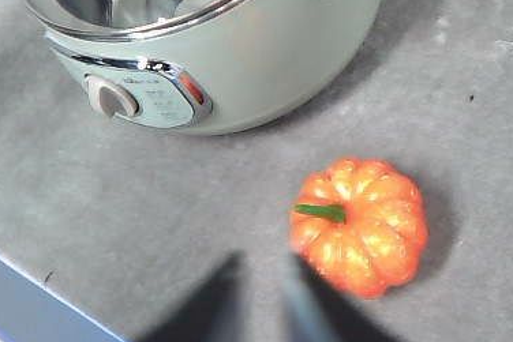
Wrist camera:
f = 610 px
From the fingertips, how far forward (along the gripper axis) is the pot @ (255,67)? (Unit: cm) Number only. 25.9
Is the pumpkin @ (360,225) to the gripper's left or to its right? right
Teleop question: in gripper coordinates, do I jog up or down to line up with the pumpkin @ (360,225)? down
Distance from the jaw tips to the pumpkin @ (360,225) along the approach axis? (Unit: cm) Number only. 18.6
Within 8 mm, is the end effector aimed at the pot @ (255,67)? no
